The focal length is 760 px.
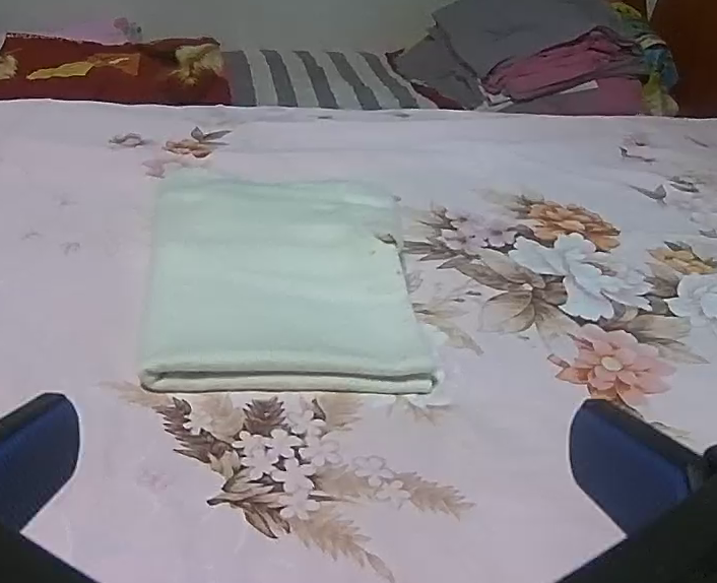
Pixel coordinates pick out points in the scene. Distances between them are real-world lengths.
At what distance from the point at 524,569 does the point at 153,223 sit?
39.9 cm

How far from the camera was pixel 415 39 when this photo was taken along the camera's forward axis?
7.827 ft

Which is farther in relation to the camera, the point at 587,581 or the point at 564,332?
the point at 564,332

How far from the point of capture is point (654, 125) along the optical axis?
1.04 meters

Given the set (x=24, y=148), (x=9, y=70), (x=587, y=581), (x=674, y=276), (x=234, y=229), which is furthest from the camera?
(x=9, y=70)

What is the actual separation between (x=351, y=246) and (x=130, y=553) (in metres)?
0.30

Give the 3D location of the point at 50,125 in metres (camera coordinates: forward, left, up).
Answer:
(0.809, 0.356, 0.188)

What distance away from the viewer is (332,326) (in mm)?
510

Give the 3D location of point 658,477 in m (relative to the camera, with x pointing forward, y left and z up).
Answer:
(0.106, -0.045, -0.029)

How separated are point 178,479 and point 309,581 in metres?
0.10

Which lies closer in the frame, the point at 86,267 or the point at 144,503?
the point at 144,503

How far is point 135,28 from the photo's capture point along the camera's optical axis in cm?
215.5

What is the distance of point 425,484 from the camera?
417mm

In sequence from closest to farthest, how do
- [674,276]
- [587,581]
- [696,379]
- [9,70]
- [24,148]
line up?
[587,581], [696,379], [674,276], [24,148], [9,70]

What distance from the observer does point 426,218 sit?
2.345 ft

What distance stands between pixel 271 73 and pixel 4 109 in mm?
1307

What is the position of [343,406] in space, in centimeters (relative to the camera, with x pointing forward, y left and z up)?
(46.9, 0.9, -7.2)

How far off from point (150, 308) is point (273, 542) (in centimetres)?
20.4

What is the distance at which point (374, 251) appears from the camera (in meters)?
0.57

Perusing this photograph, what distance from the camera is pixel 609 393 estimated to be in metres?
0.50

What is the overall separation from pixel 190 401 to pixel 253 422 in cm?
4.4

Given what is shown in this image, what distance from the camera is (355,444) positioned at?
43.9 centimetres

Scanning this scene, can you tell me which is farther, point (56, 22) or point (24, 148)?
point (56, 22)
